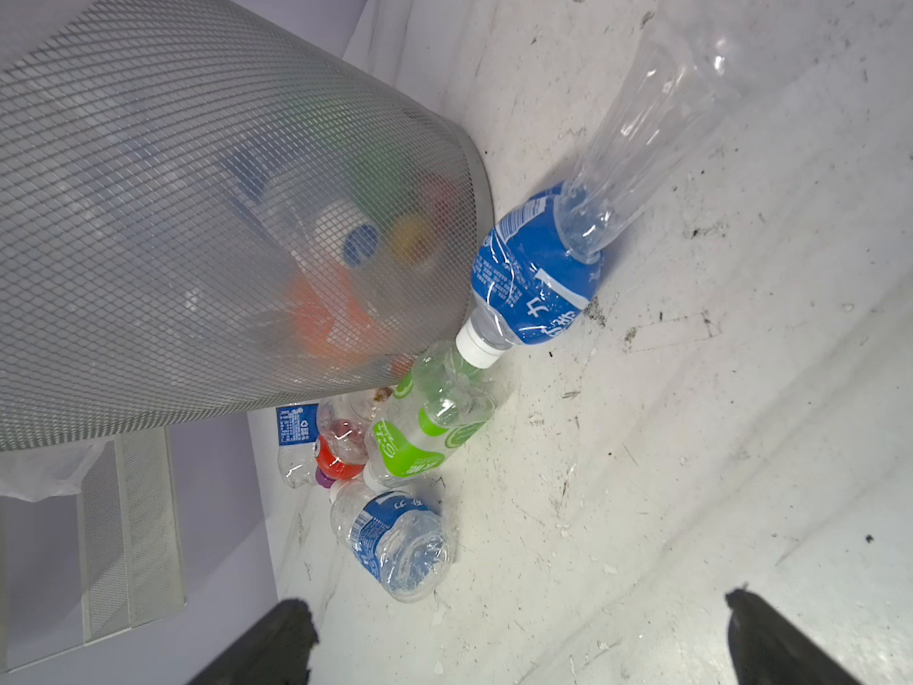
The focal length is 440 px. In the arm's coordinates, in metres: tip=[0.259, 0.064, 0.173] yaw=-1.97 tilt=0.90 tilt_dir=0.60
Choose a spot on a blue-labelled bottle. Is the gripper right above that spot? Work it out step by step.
Blue-labelled bottle: at (531, 273)
Going straight down, the gripper lands at: (758, 474)
Offset right in the image ~ -0.090 m
Offset up in the image ~ 0.091 m
Image right, in the arm's axes = (cos(yaw), sin(yaw)) = (cos(-1.97), sin(-1.97)) = (-0.389, -0.921)
Image up, in the arm's axes = (-sin(yaw), cos(yaw)) = (0.921, -0.389)
Move = offset right * image right + offset up * image up = -0.090 * (-0.389, -0.921) + 0.091 * (0.921, -0.389) = (0.119, 0.047) m
New position = tip + move = (0.259, 0.064) + (0.119, 0.047) = (0.378, 0.111) m
Distance to move = sqrt(0.119**2 + 0.047**2) = 0.128 m
Lined up (within 0.02 m)? 0.128 >= 0.02, so no
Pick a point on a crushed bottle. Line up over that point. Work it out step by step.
Crushed bottle: at (395, 536)
Going straight down, the gripper lands at: (758, 474)
Offset right in the image ~ -0.236 m
Offset up in the image ~ -0.079 m
Image right, in the arm's axes = (cos(yaw), sin(yaw)) = (cos(-1.97), sin(-1.97)) = (-0.389, -0.921)
Image up, in the arm's axes = (-sin(yaw), cos(yaw)) = (0.921, -0.389)
Move = offset right * image right + offset up * image up = -0.236 * (-0.389, -0.921) + (-0.079) * (0.921, -0.389) = (0.019, 0.248) m
New position = tip + move = (0.259, 0.064) + (0.019, 0.248) = (0.278, 0.312) m
Distance to move = sqrt(0.019**2 + 0.248**2) = 0.249 m
Lined up to begin with (within 0.02 m)? 0.249 >= 0.02, so no
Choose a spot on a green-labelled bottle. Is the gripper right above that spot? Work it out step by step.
Green-labelled bottle: at (430, 429)
Going straight down, the gripper lands at: (758, 474)
Offset right in the image ~ -0.182 m
Offset up in the image ~ 0.006 m
Image right, in the arm's axes = (cos(yaw), sin(yaw)) = (cos(-1.97), sin(-1.97)) = (-0.389, -0.921)
Image up, in the arm's axes = (-sin(yaw), cos(yaw)) = (0.921, -0.389)
Move = offset right * image right + offset up * image up = -0.182 * (-0.389, -0.921) + 0.006 * (0.921, -0.389) = (0.076, 0.165) m
New position = tip + move = (0.259, 0.064) + (0.076, 0.165) = (0.335, 0.229) m
Distance to move = sqrt(0.076**2 + 0.165**2) = 0.182 m
Lined up (within 0.02 m)? 0.182 >= 0.02, so no
